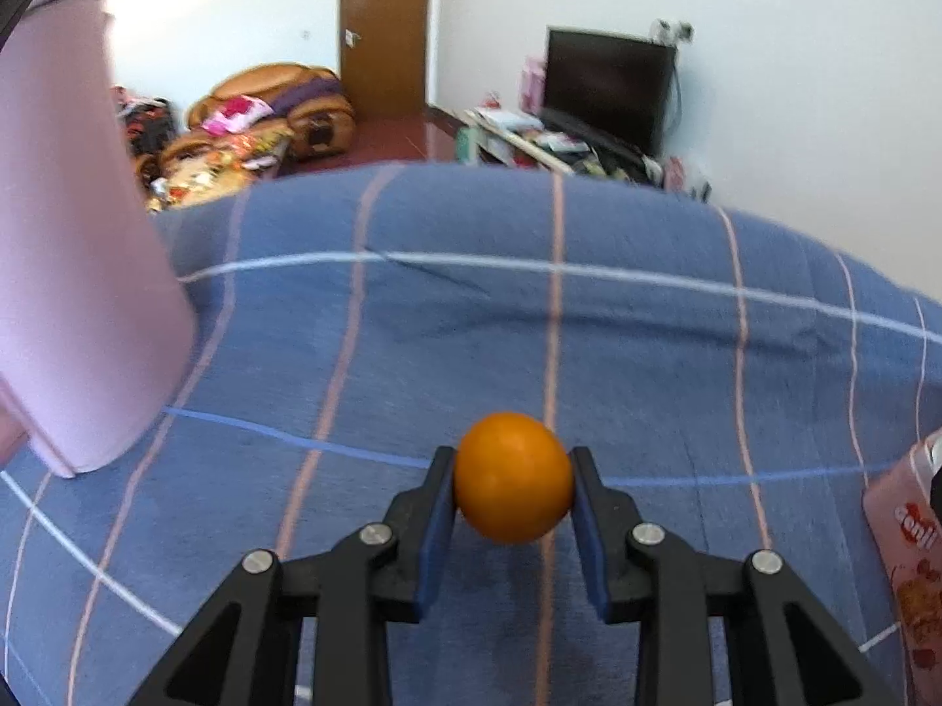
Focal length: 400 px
- In the picture, would the orange at x=514, y=481 be moved right or left to get to the blue checked cloth at x=736, y=372?
(1) left
(2) right
- 2
- To get to the orange at x=514, y=481, does the blue checked cloth at x=736, y=372 need to travel up or down in the frame?
(1) up
(2) down
- 2
- Is the orange at x=514, y=481 too wide for gripper fingers that max out at 0.01 metres?
(1) Yes
(2) No
- 1
- What depth direction, closer to the camera or farther from it, takes the orange at x=514, y=481 to the blue checked cloth at x=736, y=372?
(1) farther
(2) closer
- 1
